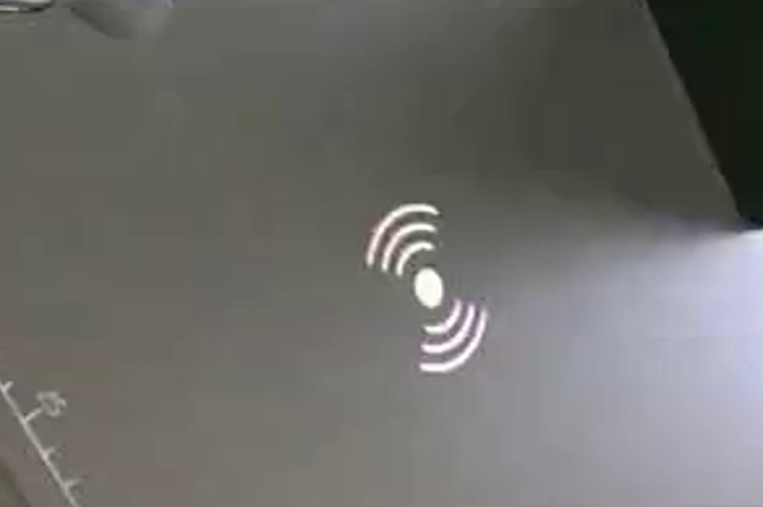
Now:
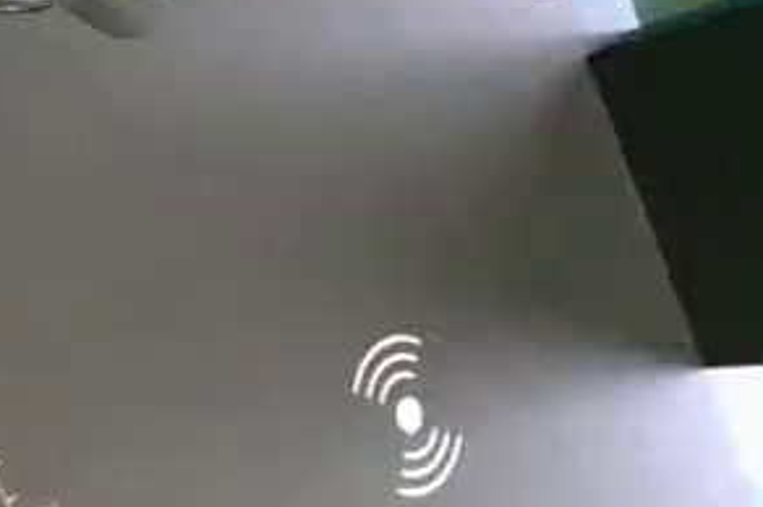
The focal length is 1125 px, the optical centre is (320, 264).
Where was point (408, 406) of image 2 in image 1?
[428, 278]
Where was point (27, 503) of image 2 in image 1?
[25, 389]
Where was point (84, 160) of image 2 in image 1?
[62, 31]
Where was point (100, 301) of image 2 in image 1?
[89, 179]
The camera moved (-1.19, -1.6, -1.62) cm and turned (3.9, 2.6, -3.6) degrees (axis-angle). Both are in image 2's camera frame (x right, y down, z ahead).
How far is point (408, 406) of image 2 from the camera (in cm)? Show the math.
In image 1: (428, 278)
Lens distortion: small
Without the rotation = (428, 278) rotated by (-3.9, -2.6, 3.6) degrees = (373, 360)
Parallax in y = 360 - 406 = -46 px
Pixels from centre = 360 - 264 = 96 px
Depth = (focal length * move down - pixels from centre * move ahead) / parallax = (1125 * (-1.6) - 96 * (-1.62)) / (-46) = (-1800 - (-155.52)) / (-46) = -1644.48 / (-46) = 35.7 cm
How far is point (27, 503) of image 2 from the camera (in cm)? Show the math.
In image 1: (25, 389)
Lens distortion: small
Without the rotation = (25, 389) rotated by (-3.9, -2.6, 3.6) degrees = (-43, 448)
Parallax in x = -43 - 27 = -70 px
Pixels from centre = -43 - 320 = -363 px
Depth = (focal length * move right - pixels from centre * move ahead) / parallax = (1125 * (-1.19) - (-363) * (-1.62)) / (-70) = (-1338.75 - 588.06) / (-70) = -1926.81 / (-70) = 27.5 cm
